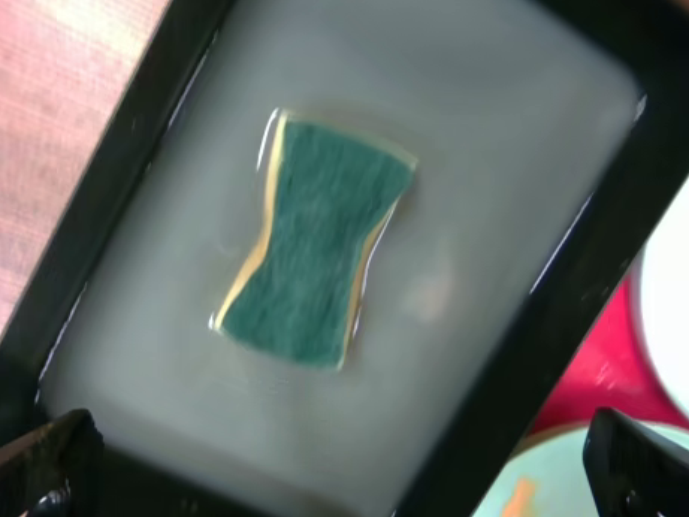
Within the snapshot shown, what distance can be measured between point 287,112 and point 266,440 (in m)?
0.143

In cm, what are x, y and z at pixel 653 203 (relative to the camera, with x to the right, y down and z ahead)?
(12.1, -2.1, 18.8)

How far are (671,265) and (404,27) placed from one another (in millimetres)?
163

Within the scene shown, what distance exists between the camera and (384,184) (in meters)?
0.180

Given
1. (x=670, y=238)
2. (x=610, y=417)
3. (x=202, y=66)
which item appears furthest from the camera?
(x=670, y=238)

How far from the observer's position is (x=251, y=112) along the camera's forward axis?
196mm

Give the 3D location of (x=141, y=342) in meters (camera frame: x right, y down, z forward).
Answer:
(-0.086, 0.036, 0.205)

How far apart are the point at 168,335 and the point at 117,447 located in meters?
0.056

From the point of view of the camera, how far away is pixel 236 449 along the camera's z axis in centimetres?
21.8

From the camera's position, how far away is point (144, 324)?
20.4 cm

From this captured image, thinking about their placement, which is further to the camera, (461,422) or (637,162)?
(461,422)

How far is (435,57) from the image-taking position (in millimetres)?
200

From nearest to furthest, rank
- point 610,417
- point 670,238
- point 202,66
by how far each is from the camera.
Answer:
point 610,417, point 202,66, point 670,238

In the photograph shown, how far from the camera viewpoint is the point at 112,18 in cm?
18.8

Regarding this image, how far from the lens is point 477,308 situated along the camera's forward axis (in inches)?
8.63

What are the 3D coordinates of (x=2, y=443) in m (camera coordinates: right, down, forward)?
(-0.129, 0.069, 0.180)

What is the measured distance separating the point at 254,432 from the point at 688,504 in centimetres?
18.0

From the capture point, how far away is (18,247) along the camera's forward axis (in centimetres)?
19.7

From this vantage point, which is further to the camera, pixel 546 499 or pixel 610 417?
pixel 546 499

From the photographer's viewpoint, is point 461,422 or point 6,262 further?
point 461,422

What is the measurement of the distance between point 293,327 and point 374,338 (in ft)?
0.155

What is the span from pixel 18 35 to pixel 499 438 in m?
0.250

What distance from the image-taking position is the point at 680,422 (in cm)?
24.1
